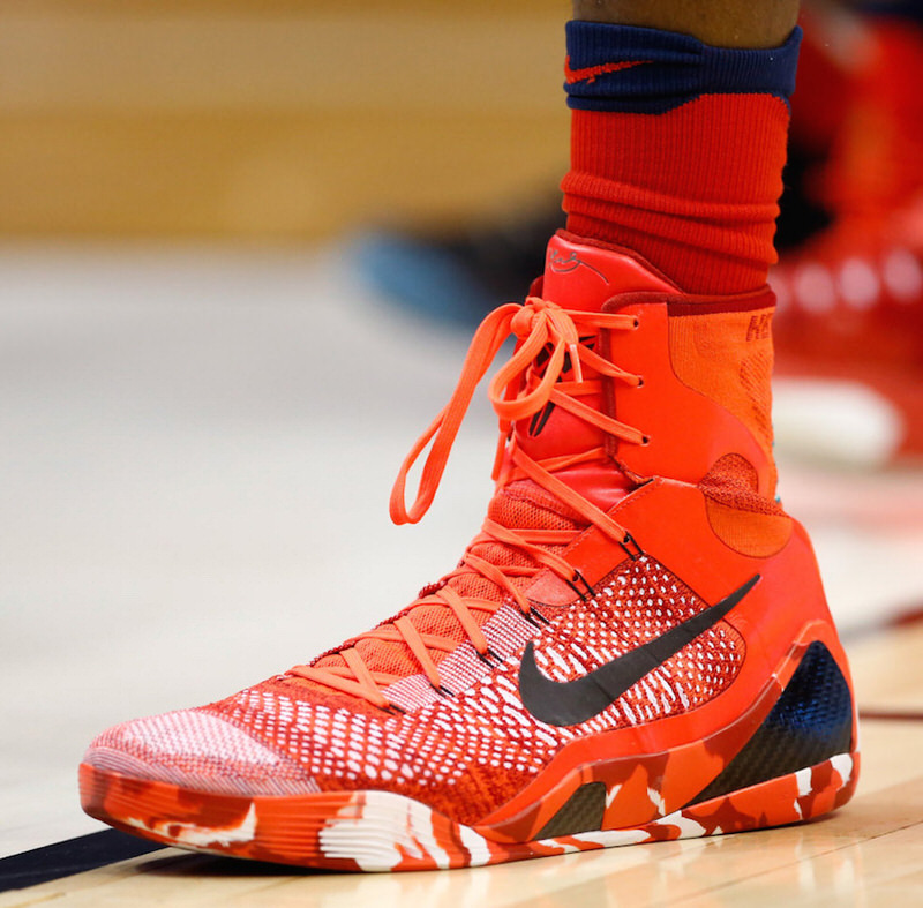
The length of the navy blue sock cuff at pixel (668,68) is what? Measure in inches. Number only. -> 3.8
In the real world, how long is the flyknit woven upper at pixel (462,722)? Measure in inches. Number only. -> 10.5
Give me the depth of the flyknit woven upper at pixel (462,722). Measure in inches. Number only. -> 40.4
